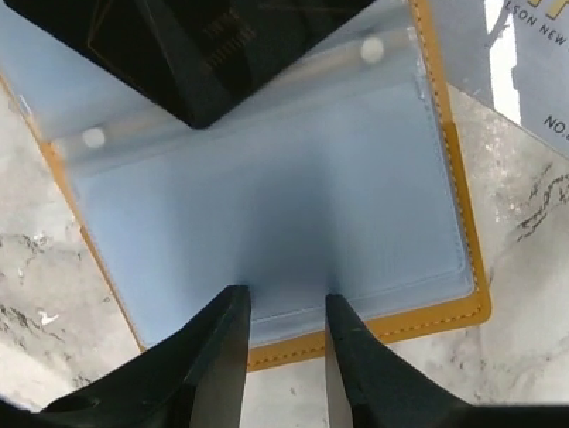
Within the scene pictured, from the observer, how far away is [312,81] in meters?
0.132

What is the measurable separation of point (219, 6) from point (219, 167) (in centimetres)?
4.0

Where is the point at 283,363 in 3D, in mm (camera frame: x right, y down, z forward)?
(0, 46, 169)

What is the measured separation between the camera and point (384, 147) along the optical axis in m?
0.138

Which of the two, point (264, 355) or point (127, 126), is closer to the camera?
point (127, 126)

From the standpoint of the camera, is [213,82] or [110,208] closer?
[213,82]

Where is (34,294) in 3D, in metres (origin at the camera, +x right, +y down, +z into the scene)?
(-0.075, 0.024, 0.168)

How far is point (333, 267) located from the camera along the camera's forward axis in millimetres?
149

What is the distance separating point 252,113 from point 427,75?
0.043 metres

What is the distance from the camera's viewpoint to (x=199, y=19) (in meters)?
0.116

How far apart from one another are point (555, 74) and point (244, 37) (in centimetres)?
7.5

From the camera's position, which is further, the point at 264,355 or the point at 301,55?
the point at 264,355

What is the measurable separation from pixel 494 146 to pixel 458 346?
0.205 ft

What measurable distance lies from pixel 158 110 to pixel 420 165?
66 millimetres

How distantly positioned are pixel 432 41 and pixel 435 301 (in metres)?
0.070

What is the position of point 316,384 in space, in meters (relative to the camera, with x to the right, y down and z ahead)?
(0.010, 0.055, 0.174)

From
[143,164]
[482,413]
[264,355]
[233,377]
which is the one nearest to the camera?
[482,413]

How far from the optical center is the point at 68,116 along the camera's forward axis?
0.140 metres

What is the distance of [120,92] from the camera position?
0.446ft

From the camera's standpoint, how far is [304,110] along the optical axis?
13.5cm

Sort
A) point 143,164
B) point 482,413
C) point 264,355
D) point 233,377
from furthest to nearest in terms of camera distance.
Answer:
point 264,355 > point 143,164 > point 233,377 > point 482,413

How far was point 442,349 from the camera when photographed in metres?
0.165

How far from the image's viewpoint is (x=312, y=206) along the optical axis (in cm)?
14.3
